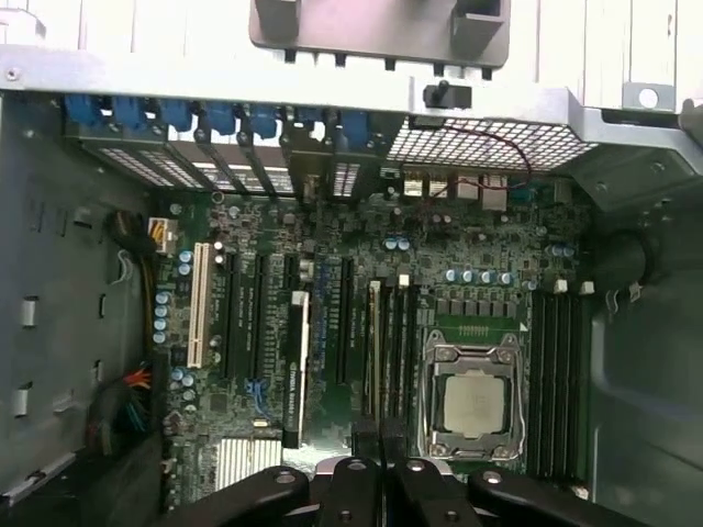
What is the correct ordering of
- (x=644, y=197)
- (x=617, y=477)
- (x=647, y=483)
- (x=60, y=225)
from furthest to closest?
(x=617, y=477)
(x=647, y=483)
(x=644, y=197)
(x=60, y=225)

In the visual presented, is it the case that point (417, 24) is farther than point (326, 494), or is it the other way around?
point (417, 24)

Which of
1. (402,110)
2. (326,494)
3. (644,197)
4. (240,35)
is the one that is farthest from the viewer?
(240,35)

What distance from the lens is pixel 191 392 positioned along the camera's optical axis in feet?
1.003

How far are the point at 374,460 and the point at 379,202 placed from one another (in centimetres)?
21.9

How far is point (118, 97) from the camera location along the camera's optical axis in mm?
174

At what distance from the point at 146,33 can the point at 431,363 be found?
33.4cm

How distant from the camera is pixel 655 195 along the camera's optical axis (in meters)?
0.236

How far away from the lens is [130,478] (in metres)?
0.238

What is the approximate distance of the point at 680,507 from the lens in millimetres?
240

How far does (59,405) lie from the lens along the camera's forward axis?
0.214m

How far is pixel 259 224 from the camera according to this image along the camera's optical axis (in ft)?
1.038

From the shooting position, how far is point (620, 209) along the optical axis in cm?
26.8

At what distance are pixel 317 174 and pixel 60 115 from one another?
126mm

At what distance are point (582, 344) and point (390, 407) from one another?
0.153 metres

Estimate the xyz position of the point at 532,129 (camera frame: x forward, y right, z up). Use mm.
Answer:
(218, 92, 71)

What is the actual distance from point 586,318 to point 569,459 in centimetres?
10.5

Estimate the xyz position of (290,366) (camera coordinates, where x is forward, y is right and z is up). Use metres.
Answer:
(0.245, -0.033, -0.054)

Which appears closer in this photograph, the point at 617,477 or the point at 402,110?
the point at 402,110

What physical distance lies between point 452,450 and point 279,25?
33.7 cm

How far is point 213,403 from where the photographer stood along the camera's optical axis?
0.308 meters

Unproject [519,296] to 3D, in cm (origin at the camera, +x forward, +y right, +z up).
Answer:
(32.5, 12.7, -2.0)
